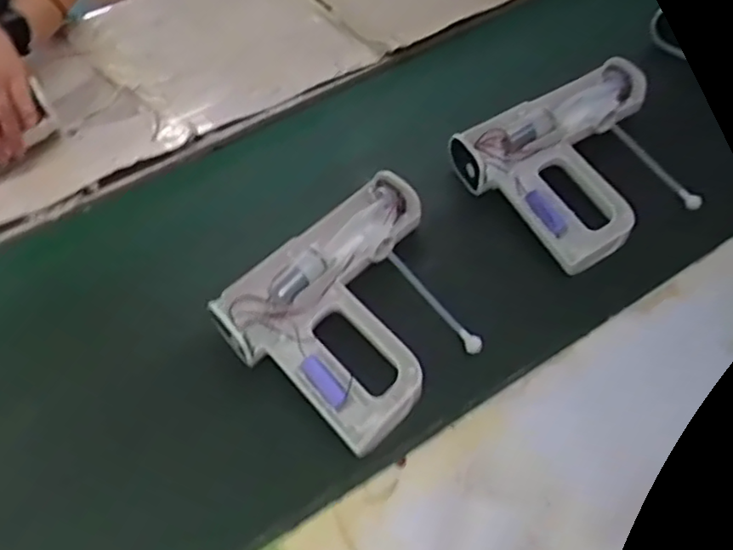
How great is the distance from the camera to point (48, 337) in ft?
2.189

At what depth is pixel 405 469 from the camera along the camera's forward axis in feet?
1.573

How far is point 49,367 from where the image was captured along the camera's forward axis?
674 millimetres

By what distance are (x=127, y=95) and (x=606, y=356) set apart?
621mm

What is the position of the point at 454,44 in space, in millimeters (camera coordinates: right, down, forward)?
(107, -279, 794)

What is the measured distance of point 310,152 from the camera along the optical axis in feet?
2.559

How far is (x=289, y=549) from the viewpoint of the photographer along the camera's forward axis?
1.492ft

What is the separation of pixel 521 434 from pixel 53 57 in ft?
2.482

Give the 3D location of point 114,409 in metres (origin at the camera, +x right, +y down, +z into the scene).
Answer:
(-0.269, 0.143, 0.698)

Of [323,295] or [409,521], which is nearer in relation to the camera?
[409,521]

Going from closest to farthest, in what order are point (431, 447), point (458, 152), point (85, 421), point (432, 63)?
point (431, 447), point (458, 152), point (85, 421), point (432, 63)

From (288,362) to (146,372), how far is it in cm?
23.6

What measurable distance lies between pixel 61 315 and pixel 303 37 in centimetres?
46.2

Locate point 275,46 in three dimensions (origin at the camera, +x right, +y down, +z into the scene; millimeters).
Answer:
(-119, -301, 862)

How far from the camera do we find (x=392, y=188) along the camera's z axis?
61.5 centimetres

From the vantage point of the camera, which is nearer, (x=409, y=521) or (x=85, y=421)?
(x=409, y=521)

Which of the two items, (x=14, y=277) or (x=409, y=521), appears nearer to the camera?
(x=409, y=521)

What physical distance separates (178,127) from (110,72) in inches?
7.32

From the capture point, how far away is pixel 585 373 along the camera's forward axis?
1.656 feet

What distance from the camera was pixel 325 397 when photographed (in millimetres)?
517

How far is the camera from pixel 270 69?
2.788 ft

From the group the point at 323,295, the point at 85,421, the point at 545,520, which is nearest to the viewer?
the point at 545,520

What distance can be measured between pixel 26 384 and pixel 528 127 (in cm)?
57.1
